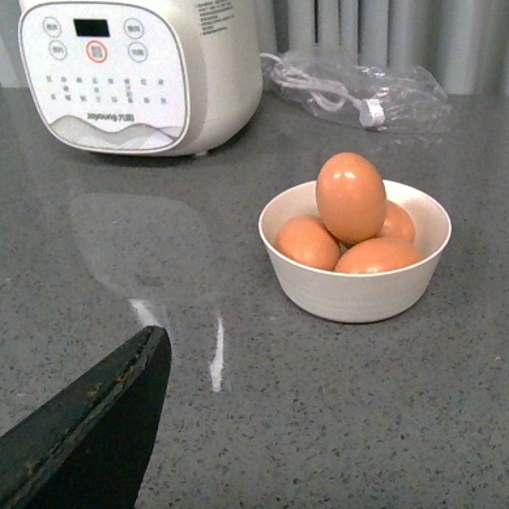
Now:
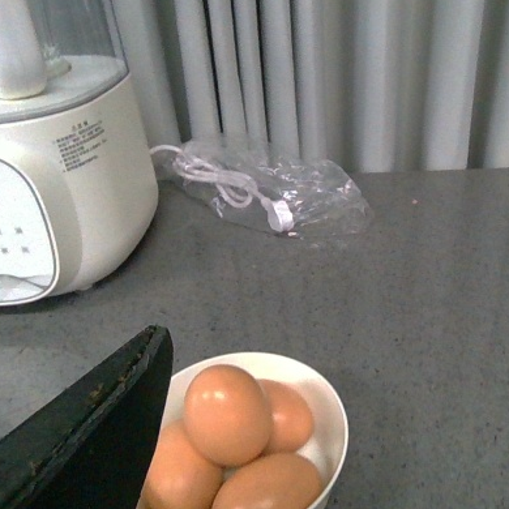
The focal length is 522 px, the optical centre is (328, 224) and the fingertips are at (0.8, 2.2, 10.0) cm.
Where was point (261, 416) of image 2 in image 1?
[380, 203]
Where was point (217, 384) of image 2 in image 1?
[347, 166]
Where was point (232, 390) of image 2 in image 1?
[360, 173]
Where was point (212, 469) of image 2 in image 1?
[334, 243]
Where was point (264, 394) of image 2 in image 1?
[382, 187]
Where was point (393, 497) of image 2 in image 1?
[482, 295]
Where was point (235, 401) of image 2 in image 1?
[362, 182]
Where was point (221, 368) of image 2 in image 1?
[350, 156]
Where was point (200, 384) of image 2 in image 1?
[332, 167]
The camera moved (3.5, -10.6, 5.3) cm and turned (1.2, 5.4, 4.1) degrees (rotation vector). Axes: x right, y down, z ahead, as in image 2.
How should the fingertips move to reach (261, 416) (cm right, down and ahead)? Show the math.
Same point in image 1: (380, 203)
Lens distortion: small
Corrected for the turn = (380, 203) rotated by (-1.2, -5.4, -4.1) degrees = (329, 212)
Shift in y = 212 - 416 = -204 px
Pixels from centre = 212 - 224 = -12 px
Depth = (focal length * move down - pixels from centre * move ahead) / shift = (522 * (-10.6) - (-12) * 5.3) / (-204) = (-5533.2 - (-63.6)) / (-204) = -5469.6 / (-204) = 26.8 cm
Right of the camera = (x - centre x) * depth / focal length = (261 - 328) * 26.8 / 522 = -3.4 cm
Down from the camera = (y - centre y) * depth / focal length = (416 - 224) * 26.8 / 522 = 9.9 cm
From the fingertips = (right, down, depth) - fingertips = (-3.4, 9.9, 26.8) - (0.8, 2.2, 10.0) = (-4.2, 7.7, 16.8) cm
If I closed now, would that point be between the fingertips? no
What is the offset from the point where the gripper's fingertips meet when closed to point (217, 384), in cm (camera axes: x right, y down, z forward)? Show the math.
Same point in image 1: (347, 166)
Lens distortion: small
Corrected for the turn = (347, 166) rotated by (-1.2, -5.4, -4.1) degrees = (294, 178)
Shift in y = 178 - 384 = -206 px
Pixels from centre = 178 - 224 = -46 px
Depth = (focal length * move down - pixels from centre * move ahead) / shift = (522 * (-10.6) - (-46) * 5.3) / (-206) = (-5533.2 - (-243.8)) / (-206) = -5289.4 / (-206) = 25.7 cm
Right of the camera = (x - centre x) * depth / focal length = (217 - 328) * 25.7 / 522 = -5.5 cm
Down from the camera = (y - centre y) * depth / focal length = (384 - 224) * 25.7 / 522 = 7.9 cm
From the fingertips = (right, down, depth) - fingertips = (-5.5, 7.9, 25.7) - (0.8, 2.2, 10.0) = (-6.3, 5.7, 15.7) cm
If I closed now, would that point be between the fingertips? no
